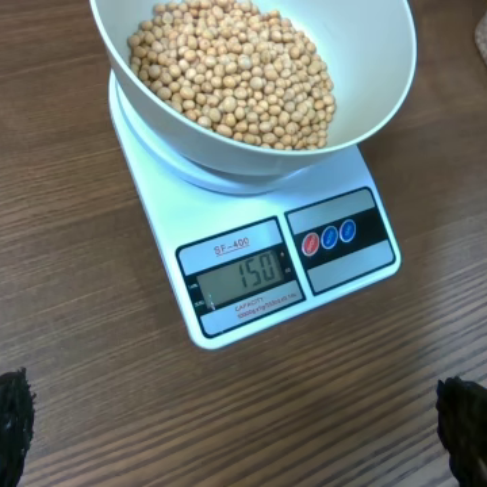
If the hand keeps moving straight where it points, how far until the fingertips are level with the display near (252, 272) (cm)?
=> approximately 15.9 centimeters
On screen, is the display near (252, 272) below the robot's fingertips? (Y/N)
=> N
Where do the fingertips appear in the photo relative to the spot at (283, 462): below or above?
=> above
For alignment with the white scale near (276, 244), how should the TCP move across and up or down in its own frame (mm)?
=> 19 millimeters to the right / 46 millimeters down
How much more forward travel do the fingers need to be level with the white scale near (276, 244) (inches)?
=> approximately 6.8 inches
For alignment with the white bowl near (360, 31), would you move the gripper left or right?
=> right
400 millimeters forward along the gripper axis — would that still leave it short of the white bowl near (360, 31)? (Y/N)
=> N
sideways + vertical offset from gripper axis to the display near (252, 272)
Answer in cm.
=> 0.4 centimeters to the right / 5.9 centimeters down
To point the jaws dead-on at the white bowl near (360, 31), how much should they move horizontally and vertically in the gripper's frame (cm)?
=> 6.9 centimeters to the right / 7.2 centimeters up
